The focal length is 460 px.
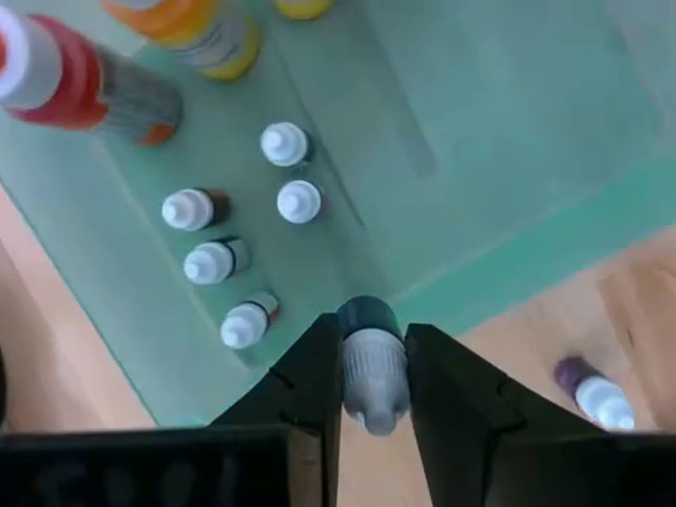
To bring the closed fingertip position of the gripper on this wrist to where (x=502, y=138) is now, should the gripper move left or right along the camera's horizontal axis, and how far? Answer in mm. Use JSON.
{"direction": "right", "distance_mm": 66}

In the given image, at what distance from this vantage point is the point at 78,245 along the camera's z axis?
0.234 meters

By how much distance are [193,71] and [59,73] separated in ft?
0.285

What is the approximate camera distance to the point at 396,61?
8.23 inches

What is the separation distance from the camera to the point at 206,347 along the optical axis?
23.6 cm

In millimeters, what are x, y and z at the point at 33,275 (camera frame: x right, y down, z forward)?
(-161, 12, 238)

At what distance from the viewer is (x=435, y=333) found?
9.6 centimetres

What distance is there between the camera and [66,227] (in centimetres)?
23.3

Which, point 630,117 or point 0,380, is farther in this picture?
point 0,380

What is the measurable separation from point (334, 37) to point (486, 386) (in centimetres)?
18.5

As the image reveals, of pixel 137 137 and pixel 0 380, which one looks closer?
pixel 137 137

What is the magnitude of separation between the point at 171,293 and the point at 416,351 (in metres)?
0.172

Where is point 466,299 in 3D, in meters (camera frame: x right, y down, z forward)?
(0.063, 0.022, 0.222)

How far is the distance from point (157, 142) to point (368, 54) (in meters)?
0.108

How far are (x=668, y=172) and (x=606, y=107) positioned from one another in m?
0.041

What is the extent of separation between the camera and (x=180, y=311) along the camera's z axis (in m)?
0.234

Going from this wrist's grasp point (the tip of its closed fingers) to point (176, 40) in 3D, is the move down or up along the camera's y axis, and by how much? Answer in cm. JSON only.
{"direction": "up", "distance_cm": 9.3}

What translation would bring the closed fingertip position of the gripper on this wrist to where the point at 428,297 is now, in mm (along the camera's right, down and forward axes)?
(34, 2, 114)

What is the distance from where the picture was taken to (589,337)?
0.220 metres

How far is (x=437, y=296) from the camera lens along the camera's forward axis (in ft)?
0.731

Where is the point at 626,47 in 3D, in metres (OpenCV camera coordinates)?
(0.127, -0.091, 0.201)

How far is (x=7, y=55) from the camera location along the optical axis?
4.89 inches

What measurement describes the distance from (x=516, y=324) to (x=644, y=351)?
63 mm

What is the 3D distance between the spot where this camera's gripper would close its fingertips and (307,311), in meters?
0.123
